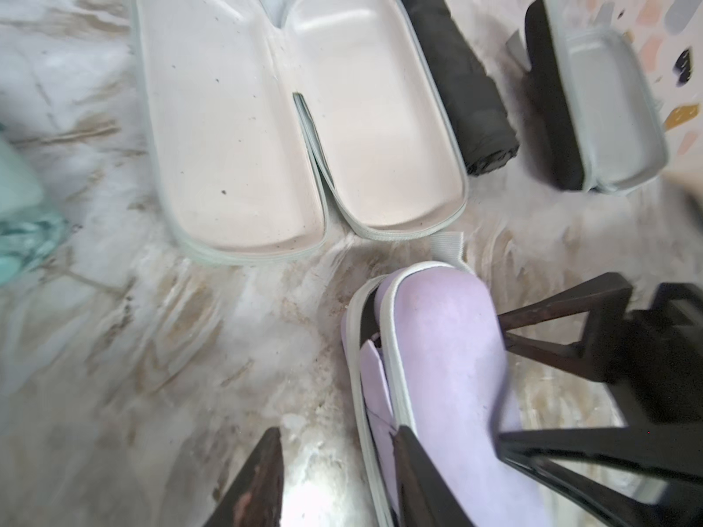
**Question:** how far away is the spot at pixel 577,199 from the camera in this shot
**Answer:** 32.2 cm

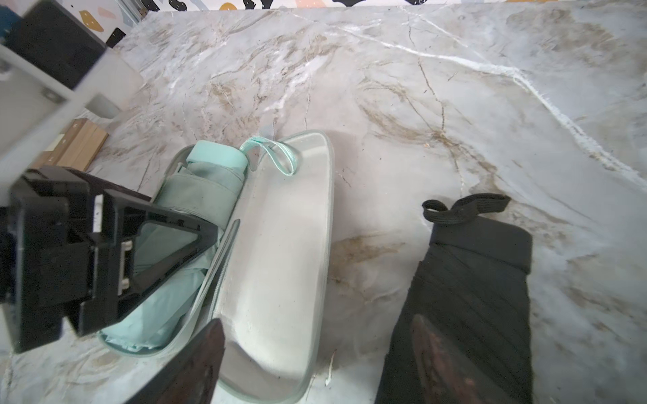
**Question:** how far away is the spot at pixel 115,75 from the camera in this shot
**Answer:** 11.6 cm

